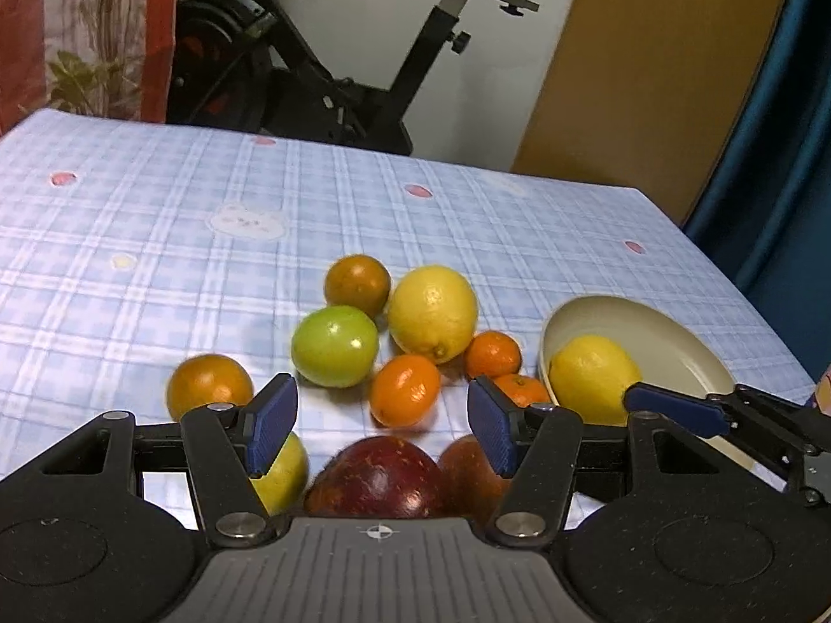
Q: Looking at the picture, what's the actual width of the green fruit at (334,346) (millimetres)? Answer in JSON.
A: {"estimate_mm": 45}
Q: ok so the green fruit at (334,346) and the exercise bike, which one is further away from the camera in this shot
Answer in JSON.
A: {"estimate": "exercise bike"}
